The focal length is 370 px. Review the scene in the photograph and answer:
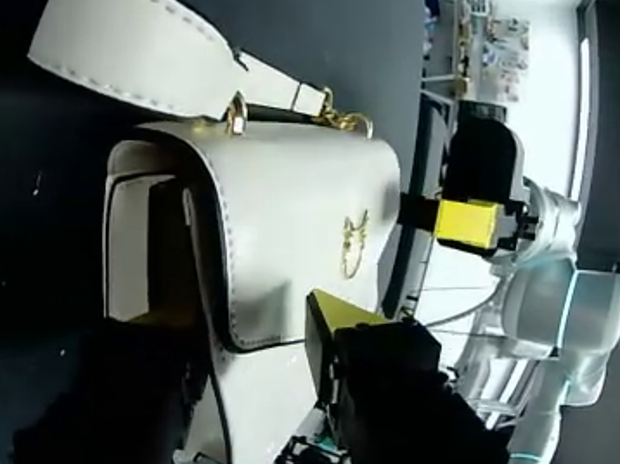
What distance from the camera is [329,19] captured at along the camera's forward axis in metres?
0.23

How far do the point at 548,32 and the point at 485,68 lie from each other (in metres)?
1.12

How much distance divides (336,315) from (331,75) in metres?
0.20

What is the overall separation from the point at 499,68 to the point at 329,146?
494.1 cm

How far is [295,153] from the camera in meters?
0.13

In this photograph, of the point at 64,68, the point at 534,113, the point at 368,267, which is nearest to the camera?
the point at 64,68

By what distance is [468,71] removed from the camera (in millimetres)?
4020

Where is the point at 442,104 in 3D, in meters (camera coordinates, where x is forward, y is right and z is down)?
(4.075, 1.655, -1.468)

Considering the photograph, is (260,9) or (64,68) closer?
(64,68)

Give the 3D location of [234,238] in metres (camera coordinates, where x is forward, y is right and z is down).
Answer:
(0.097, -0.020, 0.002)

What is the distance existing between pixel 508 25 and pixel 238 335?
5.22 meters

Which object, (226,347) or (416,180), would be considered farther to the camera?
(416,180)

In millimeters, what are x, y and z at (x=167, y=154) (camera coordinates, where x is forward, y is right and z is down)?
(96, -40, -21)

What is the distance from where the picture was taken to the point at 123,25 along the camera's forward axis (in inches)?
2.12

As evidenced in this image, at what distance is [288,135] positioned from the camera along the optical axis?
0.449ft

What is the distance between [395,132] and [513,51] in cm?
469.2

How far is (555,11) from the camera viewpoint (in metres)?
3.44

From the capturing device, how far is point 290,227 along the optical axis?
122 mm

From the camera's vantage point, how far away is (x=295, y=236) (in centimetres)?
12.6

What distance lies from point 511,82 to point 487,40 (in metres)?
0.62

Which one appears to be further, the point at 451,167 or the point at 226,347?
the point at 451,167

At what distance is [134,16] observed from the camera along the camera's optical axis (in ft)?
0.18

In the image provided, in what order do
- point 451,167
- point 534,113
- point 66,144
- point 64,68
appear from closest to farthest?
point 64,68, point 66,144, point 451,167, point 534,113
